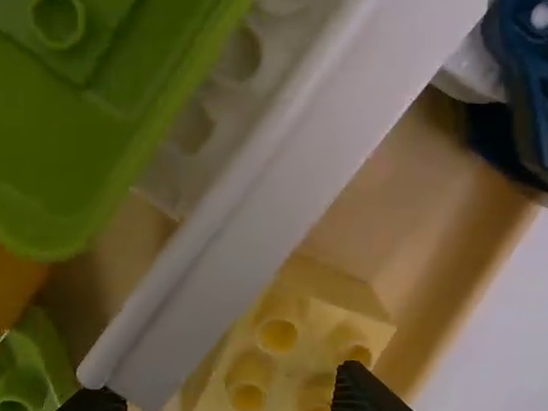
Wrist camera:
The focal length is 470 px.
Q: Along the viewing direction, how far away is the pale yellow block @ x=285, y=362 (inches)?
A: Roughly 3.6 inches
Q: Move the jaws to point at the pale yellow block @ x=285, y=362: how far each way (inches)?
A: 0.4 inches to the right and 0.3 inches up
